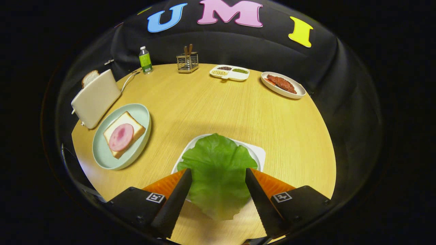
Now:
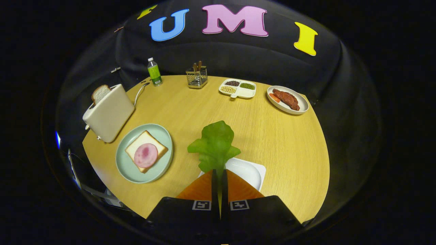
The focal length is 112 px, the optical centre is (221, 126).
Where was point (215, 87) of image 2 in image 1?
[205, 72]
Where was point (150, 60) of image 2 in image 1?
[142, 48]
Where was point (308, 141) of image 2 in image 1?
[309, 125]
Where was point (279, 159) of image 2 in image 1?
[280, 142]
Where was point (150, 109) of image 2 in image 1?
[136, 93]
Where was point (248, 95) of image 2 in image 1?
[240, 77]
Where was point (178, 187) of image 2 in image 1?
[152, 175]
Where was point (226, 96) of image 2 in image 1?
[217, 79]
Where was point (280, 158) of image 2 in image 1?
[281, 141]
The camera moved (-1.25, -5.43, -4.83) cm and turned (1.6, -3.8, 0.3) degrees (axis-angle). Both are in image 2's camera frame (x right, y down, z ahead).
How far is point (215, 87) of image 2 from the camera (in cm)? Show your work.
Match in image 1: (205, 72)
Lens distortion: too large to triangulate
Estimated depth ~ 50.8 cm
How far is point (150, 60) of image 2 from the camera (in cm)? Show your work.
Match in image 1: (142, 48)
Lens distortion: too large to triangulate
Estimated depth ~ 41.2 cm
